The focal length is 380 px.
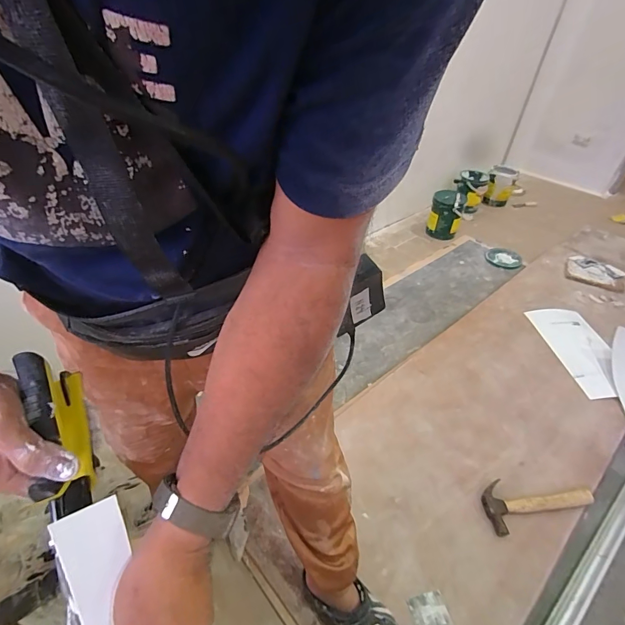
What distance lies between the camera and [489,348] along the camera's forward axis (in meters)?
1.42

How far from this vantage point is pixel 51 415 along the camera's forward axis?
0.28 metres

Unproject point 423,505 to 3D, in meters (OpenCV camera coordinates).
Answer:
(0.280, 0.488, 0.959)

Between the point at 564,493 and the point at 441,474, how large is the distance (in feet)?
0.98

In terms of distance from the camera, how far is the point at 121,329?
37.7 cm

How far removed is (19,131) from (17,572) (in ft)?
3.29

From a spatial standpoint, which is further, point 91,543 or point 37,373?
point 37,373

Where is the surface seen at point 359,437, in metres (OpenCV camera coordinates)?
(0.131, 0.354, 1.073)

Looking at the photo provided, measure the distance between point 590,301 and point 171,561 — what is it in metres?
1.93

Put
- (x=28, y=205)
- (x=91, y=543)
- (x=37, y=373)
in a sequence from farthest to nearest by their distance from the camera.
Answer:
(x=37, y=373), (x=91, y=543), (x=28, y=205)

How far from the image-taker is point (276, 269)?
264 millimetres

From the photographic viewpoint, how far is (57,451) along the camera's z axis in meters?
0.27

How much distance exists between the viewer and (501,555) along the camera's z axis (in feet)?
2.84

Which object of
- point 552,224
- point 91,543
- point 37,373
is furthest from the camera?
point 552,224

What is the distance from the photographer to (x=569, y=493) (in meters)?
0.97

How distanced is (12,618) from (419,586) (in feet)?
2.79

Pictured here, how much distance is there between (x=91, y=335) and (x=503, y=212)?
2.54 meters

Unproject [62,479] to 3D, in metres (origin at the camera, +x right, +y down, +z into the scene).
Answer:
(-0.177, 0.118, 0.265)

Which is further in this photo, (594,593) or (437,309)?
(437,309)

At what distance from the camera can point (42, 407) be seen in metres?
0.28

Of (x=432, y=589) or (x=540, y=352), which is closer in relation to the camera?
(x=432, y=589)

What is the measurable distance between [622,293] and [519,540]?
4.342 ft

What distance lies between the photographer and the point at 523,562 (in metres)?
0.85
